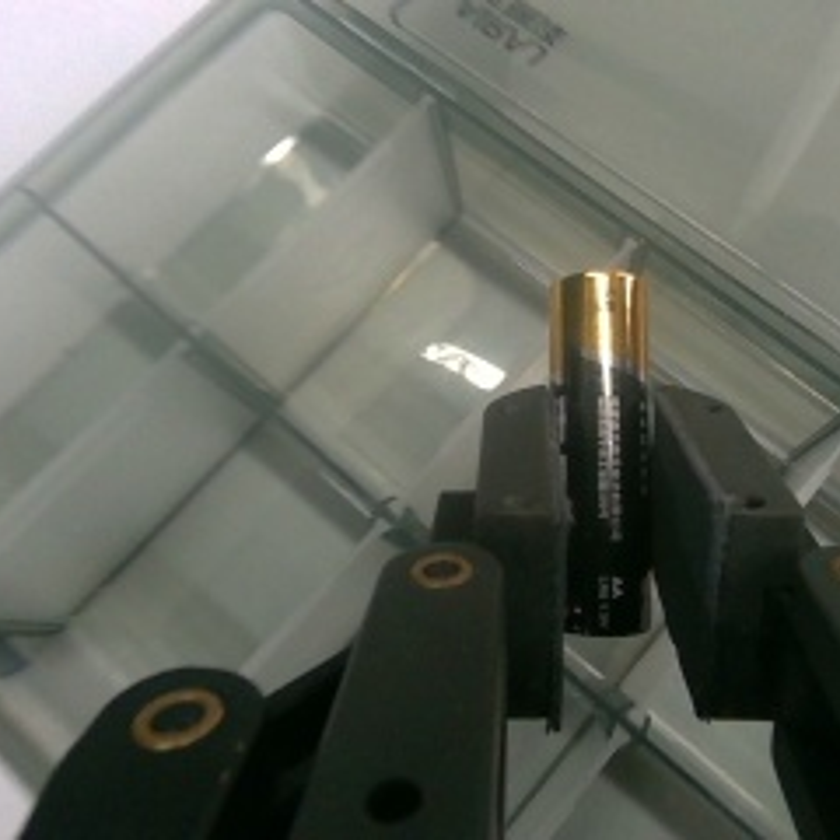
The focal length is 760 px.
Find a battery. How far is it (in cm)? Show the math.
Position in the image: (596, 309)
Edges: (596, 274), (607, 634)
Span in the image = √((607 - 596)² + (634 - 274)²) = 360 px
Real span ≈ 4.5 cm
Depth = focal length · real span / span in the image = 760 · 4.5 / 360 = 9.5 cm
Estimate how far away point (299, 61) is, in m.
0.179
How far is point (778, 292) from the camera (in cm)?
16.8
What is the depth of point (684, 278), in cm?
13.6
